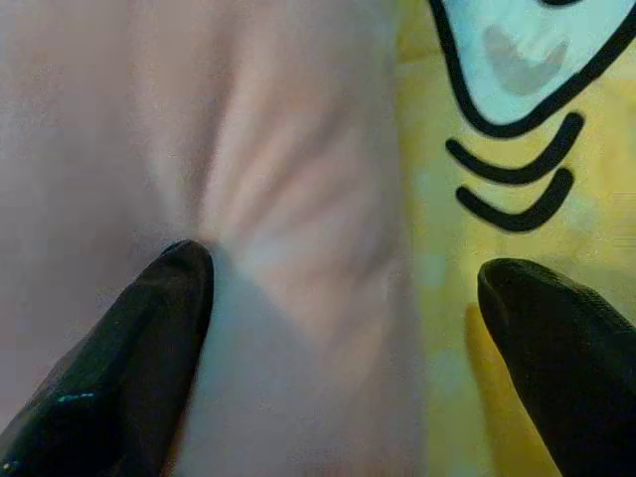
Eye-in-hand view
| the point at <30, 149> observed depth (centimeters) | 8.6 |
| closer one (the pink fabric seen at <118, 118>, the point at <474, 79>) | pink fabric seen at <118, 118> |
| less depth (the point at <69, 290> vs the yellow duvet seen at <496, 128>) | point at <69, 290> |
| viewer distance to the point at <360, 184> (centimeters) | 10.3 |
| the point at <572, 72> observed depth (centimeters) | 13.5 |
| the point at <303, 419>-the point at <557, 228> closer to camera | point at <303, 419> |
